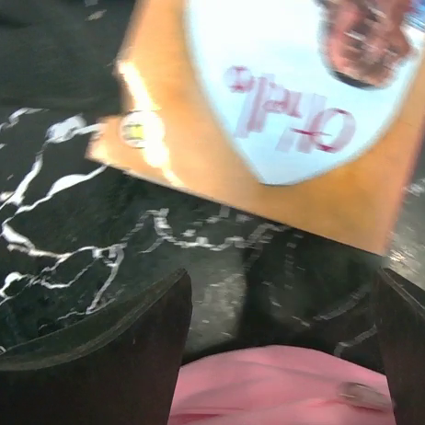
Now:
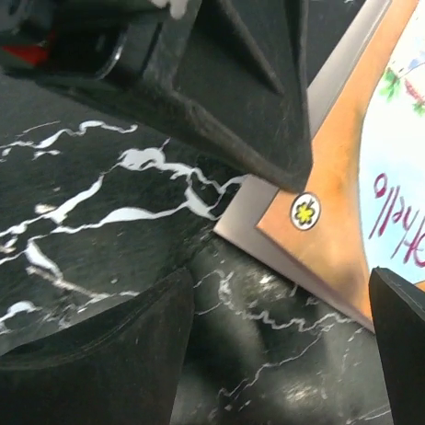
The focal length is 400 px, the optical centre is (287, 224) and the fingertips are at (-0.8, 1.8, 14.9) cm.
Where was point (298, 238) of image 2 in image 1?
[139, 157]
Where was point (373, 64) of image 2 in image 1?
out of view
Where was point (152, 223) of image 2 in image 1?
[88, 184]
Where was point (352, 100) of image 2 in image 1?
[166, 2]
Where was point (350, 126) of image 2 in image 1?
[171, 29]
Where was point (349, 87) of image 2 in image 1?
out of view
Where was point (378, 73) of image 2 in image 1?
out of view
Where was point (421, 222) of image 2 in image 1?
[319, 104]
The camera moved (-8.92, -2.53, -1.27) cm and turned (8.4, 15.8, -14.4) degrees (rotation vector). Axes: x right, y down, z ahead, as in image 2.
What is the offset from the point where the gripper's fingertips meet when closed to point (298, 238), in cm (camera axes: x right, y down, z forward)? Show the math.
In image 1: (139, 157)
Lens distortion: small
With the camera's turn undone = (139, 157) rotated by (-8.4, -15.8, 14.4) degrees = (20, 157)
Shift in x = 20 - 298 = -278 px
Pixels from centre = 20 - 287 = -267 px
Depth = (focal length * move right - pixels from centre * move ahead) / shift = (400 * (-8.92) - (-267) * (-1.27)) / (-278) = (-3568 - 339.09) / (-278) = -3907.09 / (-278) = 14.1 cm
Right of the camera = (x - centre x) * depth / focal length = (298 - 287) * 14.1 / 400 = 0.4 cm
Down from the camera = (y - centre y) * depth / focal length = (238 - 224) * 14.1 / 400 = 0.5 cm
Offset = (right, down, depth) - fingertips = (0.4, 0.5, 14.1) - (-0.8, 1.8, 14.9) = (1.2, -1.3, -0.8) cm
Between the fingers? maybe
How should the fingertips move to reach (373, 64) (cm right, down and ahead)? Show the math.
In image 1: out of view, so can't triangulate
Depth ~ 15.7 cm
Right of the camera = (x - centre x) * depth / focal length = (373 - 287) * 15.7 / 400 = 3.4 cm
Down from the camera = (y - centre y) * depth / focal length = (64 - 224) * 15.7 / 400 = -6.3 cm
Offset = (right, down, depth) - fingertips = (3.4, -6.3, 15.7) - (-0.8, 1.8, 14.9) = (4.2, -8.1, 0.8) cm
Between the fingers? no
